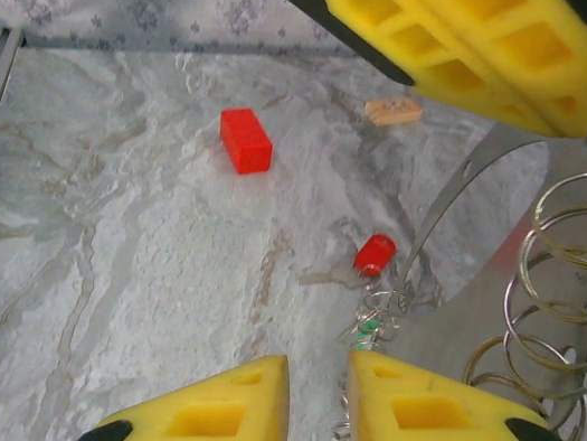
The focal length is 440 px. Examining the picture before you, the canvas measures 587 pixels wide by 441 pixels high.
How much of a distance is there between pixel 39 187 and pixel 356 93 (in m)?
0.352

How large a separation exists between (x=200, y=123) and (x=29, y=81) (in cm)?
17.7

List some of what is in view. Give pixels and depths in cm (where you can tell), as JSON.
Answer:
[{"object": "keyring", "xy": [561, 312]}, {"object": "red-headed key", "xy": [375, 254], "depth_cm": 33.2}, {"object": "shiny metal strip", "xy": [509, 287]}, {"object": "green-headed key", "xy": [367, 328], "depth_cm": 29.3}]

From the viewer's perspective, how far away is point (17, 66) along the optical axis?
1.489 feet

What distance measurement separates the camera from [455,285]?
33.2cm

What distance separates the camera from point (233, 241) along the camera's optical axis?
33.0 cm

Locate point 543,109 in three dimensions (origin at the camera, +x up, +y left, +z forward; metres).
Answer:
(0.021, -0.046, 0.078)

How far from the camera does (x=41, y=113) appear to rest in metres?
0.406

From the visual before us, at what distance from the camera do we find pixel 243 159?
0.376m

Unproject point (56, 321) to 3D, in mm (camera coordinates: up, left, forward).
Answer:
(-60, 140, 266)

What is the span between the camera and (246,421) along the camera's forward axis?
0.066m

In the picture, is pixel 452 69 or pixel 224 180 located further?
pixel 224 180

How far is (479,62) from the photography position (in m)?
0.074

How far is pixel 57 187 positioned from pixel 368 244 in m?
0.245

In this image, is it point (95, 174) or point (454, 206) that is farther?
point (454, 206)

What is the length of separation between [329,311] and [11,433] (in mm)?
184

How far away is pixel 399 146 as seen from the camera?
0.458 meters

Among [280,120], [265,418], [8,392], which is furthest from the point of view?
[280,120]
